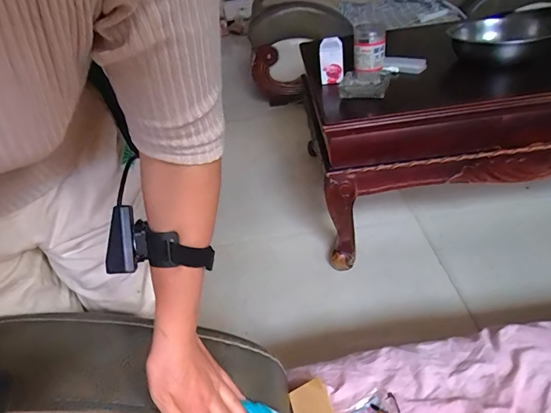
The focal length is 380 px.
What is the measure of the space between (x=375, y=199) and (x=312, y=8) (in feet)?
4.142

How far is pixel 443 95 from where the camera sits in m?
1.144

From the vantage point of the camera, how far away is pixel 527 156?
1023 millimetres

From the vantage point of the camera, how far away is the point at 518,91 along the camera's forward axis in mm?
1022

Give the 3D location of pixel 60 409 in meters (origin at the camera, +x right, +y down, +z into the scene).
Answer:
(-0.217, 0.205, 0.381)

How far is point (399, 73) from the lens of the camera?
115.8 centimetres

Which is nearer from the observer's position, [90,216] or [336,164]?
[90,216]

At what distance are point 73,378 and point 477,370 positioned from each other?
0.530 meters

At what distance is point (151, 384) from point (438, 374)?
402 millimetres

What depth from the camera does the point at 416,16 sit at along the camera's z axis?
242.4 centimetres

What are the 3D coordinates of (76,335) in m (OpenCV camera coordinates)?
(-0.238, 0.154, 0.452)

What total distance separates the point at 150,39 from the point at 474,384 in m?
0.582

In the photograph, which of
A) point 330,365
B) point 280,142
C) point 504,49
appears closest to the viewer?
point 330,365

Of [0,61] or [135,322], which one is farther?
[135,322]

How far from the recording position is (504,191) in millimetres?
1461

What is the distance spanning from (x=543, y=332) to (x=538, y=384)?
0.115 meters

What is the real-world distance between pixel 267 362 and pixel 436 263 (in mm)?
874

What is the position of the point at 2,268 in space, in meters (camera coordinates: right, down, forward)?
(-0.348, 0.079, 0.481)

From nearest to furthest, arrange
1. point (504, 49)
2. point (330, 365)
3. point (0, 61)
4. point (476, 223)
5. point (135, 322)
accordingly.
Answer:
point (0, 61) < point (135, 322) < point (330, 365) < point (504, 49) < point (476, 223)

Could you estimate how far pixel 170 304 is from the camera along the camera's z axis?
378 millimetres

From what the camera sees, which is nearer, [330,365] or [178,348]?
[178,348]

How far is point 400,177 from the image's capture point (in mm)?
1014

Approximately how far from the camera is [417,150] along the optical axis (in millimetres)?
983
